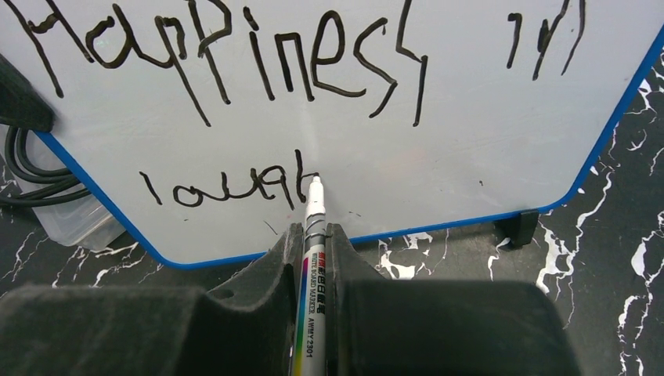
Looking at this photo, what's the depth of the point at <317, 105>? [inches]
roughly 6.3 inches
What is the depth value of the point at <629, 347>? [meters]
roughly 0.222 meters
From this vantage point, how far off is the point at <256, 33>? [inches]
roughly 5.3 inches
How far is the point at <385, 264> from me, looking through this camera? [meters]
roughly 0.259 meters
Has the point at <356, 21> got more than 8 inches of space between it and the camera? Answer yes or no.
no
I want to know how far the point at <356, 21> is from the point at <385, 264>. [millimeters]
roughly 178 millimeters
